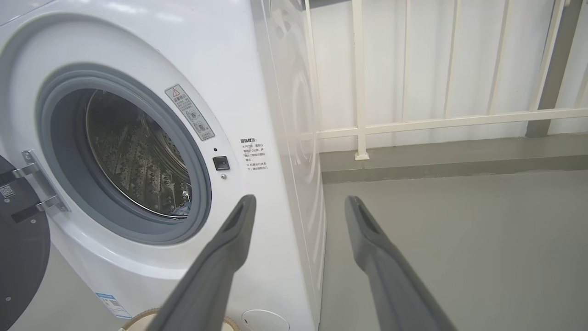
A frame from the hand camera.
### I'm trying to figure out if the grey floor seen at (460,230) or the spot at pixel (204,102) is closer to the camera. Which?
The spot at pixel (204,102) is the nearer one.

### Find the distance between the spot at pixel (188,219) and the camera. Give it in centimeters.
37.7 cm, roughly.

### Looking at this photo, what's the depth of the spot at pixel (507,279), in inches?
I'd say 20.0 in.

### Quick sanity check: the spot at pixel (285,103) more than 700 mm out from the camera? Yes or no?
No.

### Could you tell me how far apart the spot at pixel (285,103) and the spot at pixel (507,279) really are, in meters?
0.662 m

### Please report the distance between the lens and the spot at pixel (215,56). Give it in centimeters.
That's 24.2 cm.

